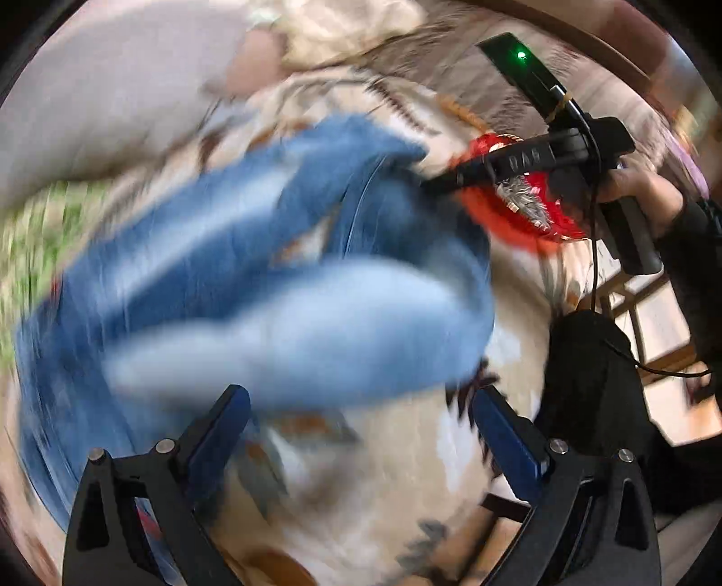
(1) Please give distance of the surface at [299, 125] from the surface at [567, 134]. I need it in centimetres.
Solution: 35.8 centimetres.
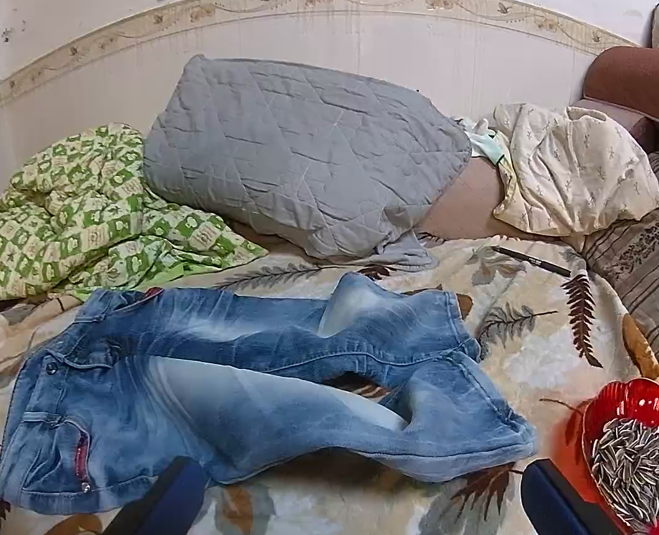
(2) Please give distance of the surface at [386, 345] from the surface at [302, 443]. I need it in centimetres.
Solution: 22.5 centimetres.
